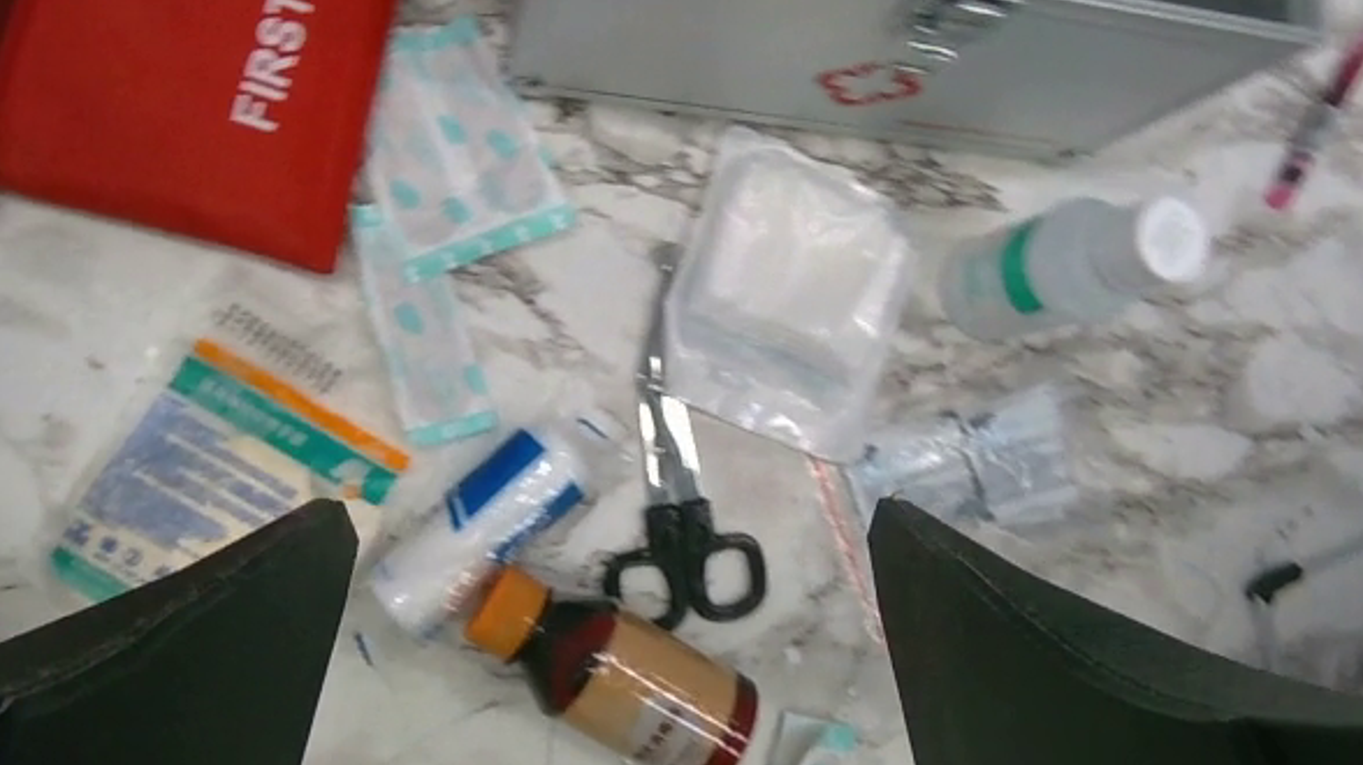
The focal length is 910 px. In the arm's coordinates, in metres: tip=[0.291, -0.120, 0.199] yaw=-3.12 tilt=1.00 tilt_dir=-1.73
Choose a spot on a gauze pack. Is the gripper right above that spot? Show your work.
Gauze pack: at (462, 175)
Spot straight below the gripper: (503, 510)
Error right in the image ~ -0.015 m
Error up in the image ~ 0.119 m
Image right, in the arm's axes = (cos(yaw), sin(yaw)) = (cos(-3.12), sin(-3.12)) = (-1.000, -0.022)
Image up, in the arm's axes = (-sin(yaw), cos(yaw)) = (0.022, -1.000)
Move = error right * image right + error up * image up = -0.015 * (-1.000, -0.022) + 0.119 * (0.022, -1.000) = (0.018, -0.119) m
Goal = tip + move = (0.291, -0.120) + (0.018, -0.119) = (0.309, -0.239) m
Distance to move = sqrt(0.018**2 + (-0.119)**2) = 0.120 m
Lined up (within 0.02 m)? 0.120 >= 0.02, so no
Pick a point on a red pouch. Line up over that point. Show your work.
Red pouch: at (158, 35)
Spot straight below the gripper: (503, 510)
Error right in the image ~ -0.114 m
Error up in the image ~ 0.152 m
Image right, in the arm's axes = (cos(yaw), sin(yaw)) = (cos(-3.12), sin(-3.12)) = (-1.000, -0.022)
Image up, in the arm's axes = (-sin(yaw), cos(yaw)) = (0.022, -1.000)
Move = error right * image right + error up * image up = -0.114 * (-1.000, -0.022) + 0.152 * (0.022, -1.000) = (0.117, -0.149) m
Goal = tip + move = (0.291, -0.120) + (0.117, -0.149) = (0.408, -0.269) m
Distance to move = sqrt(0.117**2 + (-0.149)**2) = 0.189 m
Already lined up (within 0.02 m)? 0.189 >= 0.02, so no
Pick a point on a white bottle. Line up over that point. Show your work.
White bottle: at (1090, 256)
Spot straight below the gripper: (503, 510)
Error right in the image ~ 0.191 m
Error up in the image ~ 0.086 m
Image right, in the arm's axes = (cos(yaw), sin(yaw)) = (cos(-3.12), sin(-3.12)) = (-1.000, -0.022)
Image up, in the arm's axes = (-sin(yaw), cos(yaw)) = (0.022, -1.000)
Move = error right * image right + error up * image up = 0.191 * (-1.000, -0.022) + 0.086 * (0.022, -1.000) = (-0.189, -0.090) m
Goal = tip + move = (0.291, -0.120) + (-0.189, -0.090) = (0.102, -0.210) m
Distance to move = sqrt((-0.189)**2 + (-0.090)**2) = 0.209 m
Already lined up (within 0.02 m)? 0.209 >= 0.02, so no
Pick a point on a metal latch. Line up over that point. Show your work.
Metal latch: at (946, 17)
Spot straight below the gripper: (503, 510)
Error right in the image ~ 0.116 m
Error up in the image ~ 0.144 m
Image right, in the arm's axes = (cos(yaw), sin(yaw)) = (cos(-3.12), sin(-3.12)) = (-1.000, -0.022)
Image up, in the arm's axes = (-sin(yaw), cos(yaw)) = (0.022, -1.000)
Move = error right * image right + error up * image up = 0.116 * (-1.000, -0.022) + 0.144 * (0.022, -1.000) = (-0.113, -0.147) m
Goal = tip + move = (0.291, -0.120) + (-0.113, -0.147) = (0.178, -0.267) m
Distance to move = sqrt((-0.113)**2 + (-0.147)**2) = 0.185 m
Already lined up (within 0.02 m)? 0.185 >= 0.02, so no
